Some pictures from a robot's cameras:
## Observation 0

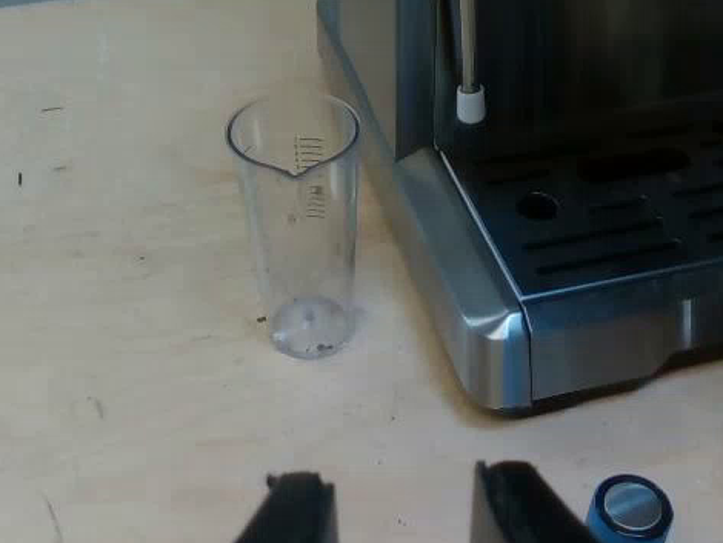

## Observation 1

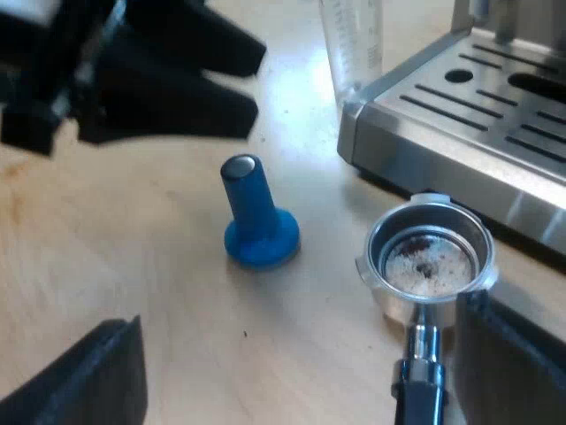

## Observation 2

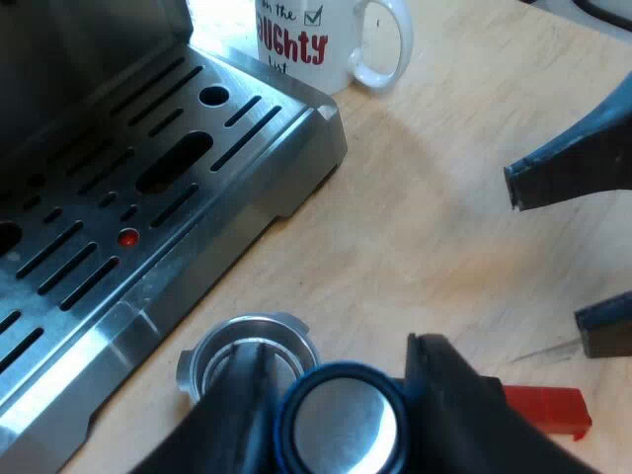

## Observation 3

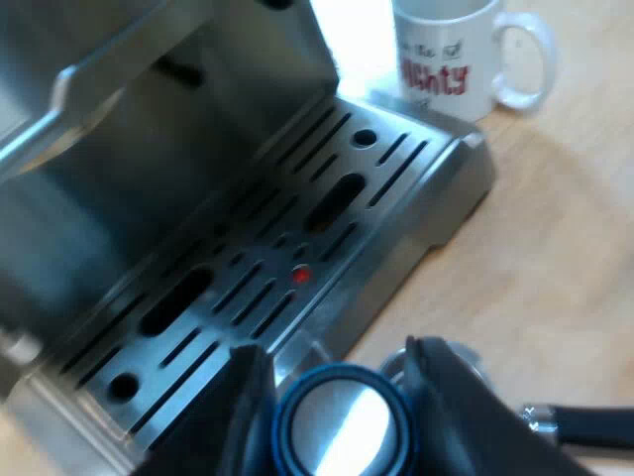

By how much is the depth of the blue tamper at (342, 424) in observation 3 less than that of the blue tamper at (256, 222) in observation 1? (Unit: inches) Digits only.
9.0

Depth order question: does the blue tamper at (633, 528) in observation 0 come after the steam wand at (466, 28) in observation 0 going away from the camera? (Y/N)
N

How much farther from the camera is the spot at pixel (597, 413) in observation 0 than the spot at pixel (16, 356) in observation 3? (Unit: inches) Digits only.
3.5

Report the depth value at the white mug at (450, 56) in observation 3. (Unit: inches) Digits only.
16.7

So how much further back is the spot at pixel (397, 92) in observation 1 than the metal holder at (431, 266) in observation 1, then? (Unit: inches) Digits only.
3.6

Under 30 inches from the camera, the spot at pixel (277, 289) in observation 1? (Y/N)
Y

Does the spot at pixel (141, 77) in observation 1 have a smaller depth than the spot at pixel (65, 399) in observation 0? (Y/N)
Y

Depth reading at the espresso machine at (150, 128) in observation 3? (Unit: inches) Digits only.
13.6

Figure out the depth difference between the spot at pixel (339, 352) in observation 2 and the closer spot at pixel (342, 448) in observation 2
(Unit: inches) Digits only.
9.6

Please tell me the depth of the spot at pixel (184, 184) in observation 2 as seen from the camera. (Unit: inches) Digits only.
13.3

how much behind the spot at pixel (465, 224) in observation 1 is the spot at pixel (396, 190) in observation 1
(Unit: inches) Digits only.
4.4

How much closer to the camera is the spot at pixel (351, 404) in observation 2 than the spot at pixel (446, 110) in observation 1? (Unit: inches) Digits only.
9.4

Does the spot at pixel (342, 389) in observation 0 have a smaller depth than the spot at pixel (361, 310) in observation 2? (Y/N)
N

